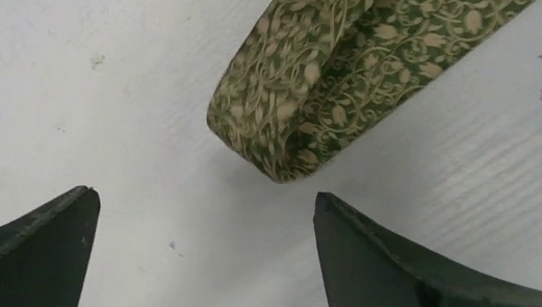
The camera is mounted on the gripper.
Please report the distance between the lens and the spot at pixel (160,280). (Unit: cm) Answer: 22.4
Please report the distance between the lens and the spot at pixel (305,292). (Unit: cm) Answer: 20.7
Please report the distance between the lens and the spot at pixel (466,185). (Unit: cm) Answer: 18.4
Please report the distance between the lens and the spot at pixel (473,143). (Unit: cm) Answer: 18.1
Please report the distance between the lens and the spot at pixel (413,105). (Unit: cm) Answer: 18.4
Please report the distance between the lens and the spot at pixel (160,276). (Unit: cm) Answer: 22.4
